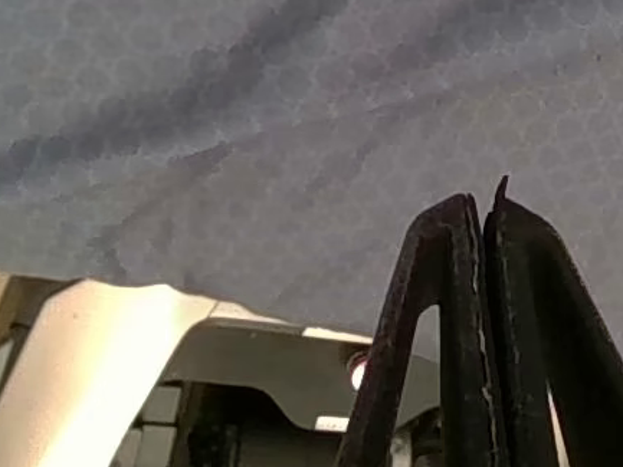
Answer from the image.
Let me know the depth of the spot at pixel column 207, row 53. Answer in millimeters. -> 201 millimeters
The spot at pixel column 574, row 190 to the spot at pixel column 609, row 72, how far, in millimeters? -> 32 millimeters
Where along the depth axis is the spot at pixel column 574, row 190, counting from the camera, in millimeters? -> 228 millimeters
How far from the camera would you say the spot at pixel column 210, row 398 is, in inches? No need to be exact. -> 27 inches
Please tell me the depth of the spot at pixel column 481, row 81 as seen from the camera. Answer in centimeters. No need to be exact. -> 21 centimeters
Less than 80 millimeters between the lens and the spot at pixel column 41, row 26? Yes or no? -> no
